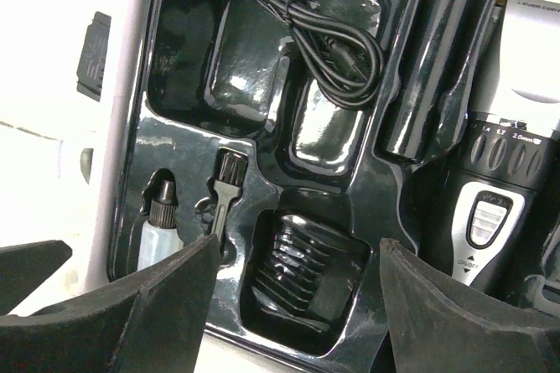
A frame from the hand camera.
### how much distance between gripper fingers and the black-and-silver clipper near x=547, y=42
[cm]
Roughly 12.3 cm.

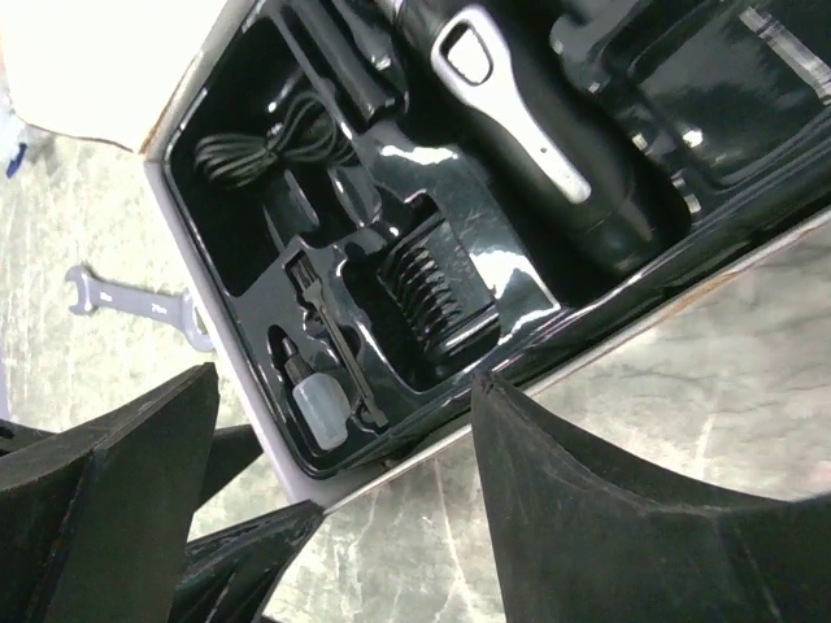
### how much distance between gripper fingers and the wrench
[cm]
Roughly 28.3 cm.

